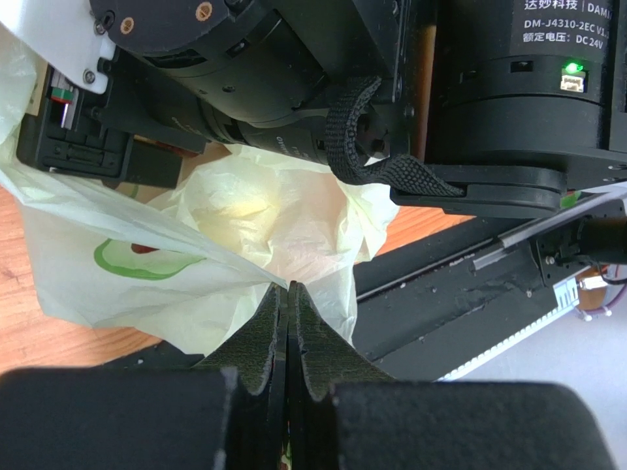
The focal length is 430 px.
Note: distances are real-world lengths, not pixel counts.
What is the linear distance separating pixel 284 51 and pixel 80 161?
12.8 centimetres

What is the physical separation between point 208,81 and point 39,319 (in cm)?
28.1

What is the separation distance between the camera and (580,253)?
1.884 feet

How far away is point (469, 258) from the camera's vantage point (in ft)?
1.645

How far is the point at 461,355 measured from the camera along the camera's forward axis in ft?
1.611

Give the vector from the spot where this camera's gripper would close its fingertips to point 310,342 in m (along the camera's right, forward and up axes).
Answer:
(0.008, -0.054, -0.004)

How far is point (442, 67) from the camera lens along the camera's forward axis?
143 mm

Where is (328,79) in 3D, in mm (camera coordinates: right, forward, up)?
(4, 124, 45)

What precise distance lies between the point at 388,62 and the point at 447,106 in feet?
0.118

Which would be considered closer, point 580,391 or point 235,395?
point 235,395

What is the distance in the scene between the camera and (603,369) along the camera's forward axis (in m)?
0.622

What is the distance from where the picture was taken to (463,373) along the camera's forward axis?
1.616 feet

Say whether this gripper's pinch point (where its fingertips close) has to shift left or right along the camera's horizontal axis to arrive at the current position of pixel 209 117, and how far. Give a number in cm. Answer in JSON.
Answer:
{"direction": "left", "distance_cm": 3.6}

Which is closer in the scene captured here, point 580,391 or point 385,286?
point 385,286

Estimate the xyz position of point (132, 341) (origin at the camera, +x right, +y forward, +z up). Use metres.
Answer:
(-0.145, 0.330, -0.086)

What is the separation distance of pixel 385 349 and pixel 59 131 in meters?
0.363

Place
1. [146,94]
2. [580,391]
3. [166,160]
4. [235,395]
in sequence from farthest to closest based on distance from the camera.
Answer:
[580,391] → [166,160] → [146,94] → [235,395]

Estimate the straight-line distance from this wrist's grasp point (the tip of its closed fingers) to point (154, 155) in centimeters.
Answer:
13.5

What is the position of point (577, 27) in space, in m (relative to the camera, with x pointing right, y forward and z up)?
(0.075, 0.124, 0.059)

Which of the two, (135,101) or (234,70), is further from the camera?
(135,101)

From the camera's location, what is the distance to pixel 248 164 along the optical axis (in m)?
0.279

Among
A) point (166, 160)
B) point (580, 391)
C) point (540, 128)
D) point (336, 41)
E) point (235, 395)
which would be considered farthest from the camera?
point (580, 391)

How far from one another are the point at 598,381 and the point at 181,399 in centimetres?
74.2

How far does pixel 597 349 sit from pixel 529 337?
0.490ft

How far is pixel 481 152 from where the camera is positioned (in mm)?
130

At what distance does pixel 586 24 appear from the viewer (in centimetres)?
12.5

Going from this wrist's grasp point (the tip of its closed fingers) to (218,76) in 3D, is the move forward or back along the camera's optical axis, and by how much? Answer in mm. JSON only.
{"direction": "back", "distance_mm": 44}
